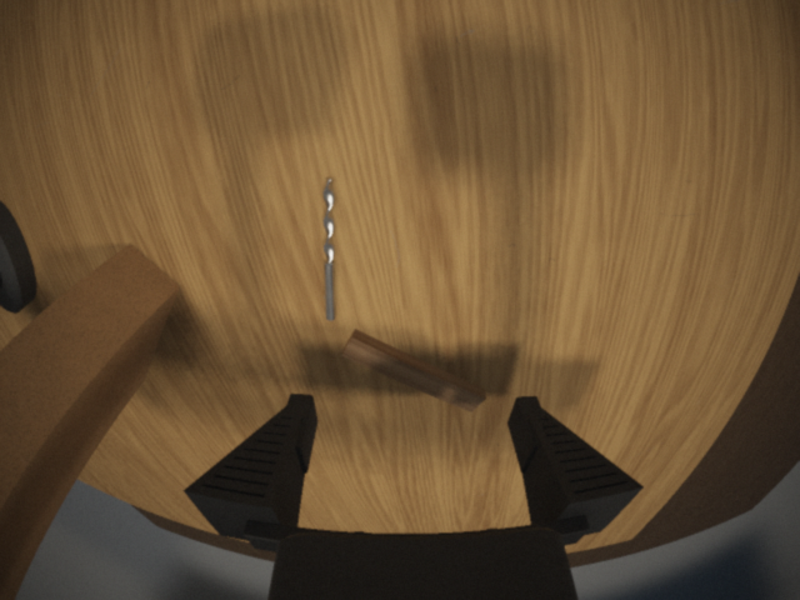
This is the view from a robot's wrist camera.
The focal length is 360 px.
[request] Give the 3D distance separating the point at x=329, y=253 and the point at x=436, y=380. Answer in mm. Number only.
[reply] 73
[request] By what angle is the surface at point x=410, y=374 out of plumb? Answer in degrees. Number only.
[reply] 89
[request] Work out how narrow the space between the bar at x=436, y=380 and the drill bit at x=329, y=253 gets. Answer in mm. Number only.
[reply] 10
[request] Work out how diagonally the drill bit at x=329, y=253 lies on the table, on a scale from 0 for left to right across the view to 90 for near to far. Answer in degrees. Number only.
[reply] 85
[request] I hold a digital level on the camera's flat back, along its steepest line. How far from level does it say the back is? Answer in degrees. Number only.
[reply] 33
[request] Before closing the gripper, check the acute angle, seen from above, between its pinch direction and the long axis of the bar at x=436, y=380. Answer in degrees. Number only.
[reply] 27
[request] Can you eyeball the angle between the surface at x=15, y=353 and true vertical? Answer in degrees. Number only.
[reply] 0
